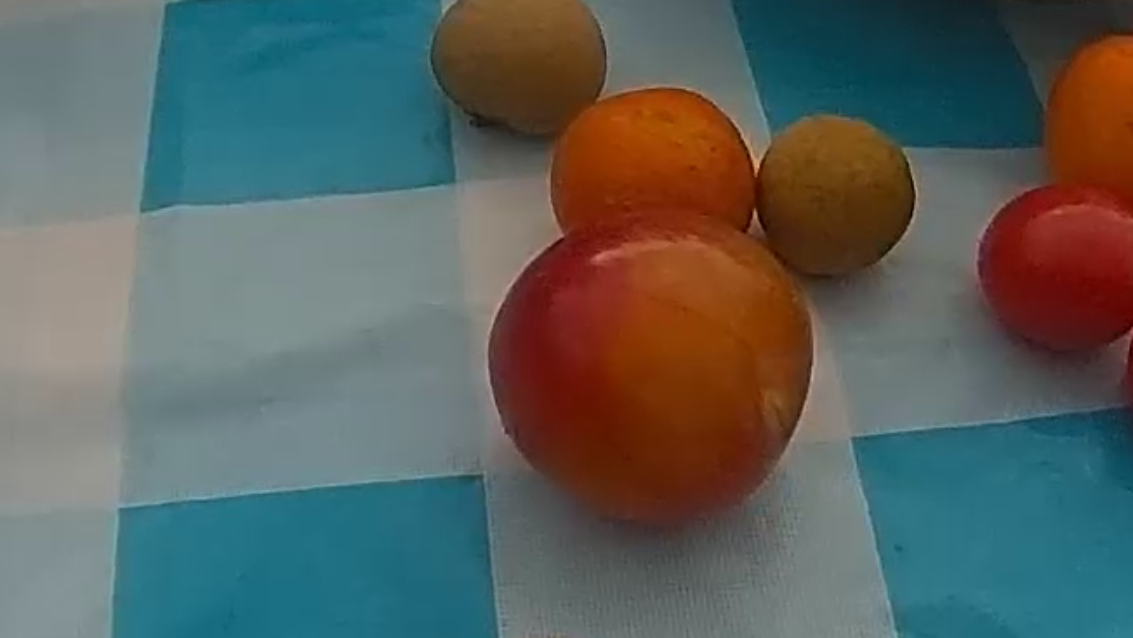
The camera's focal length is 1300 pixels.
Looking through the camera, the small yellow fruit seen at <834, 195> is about 20 cm away.
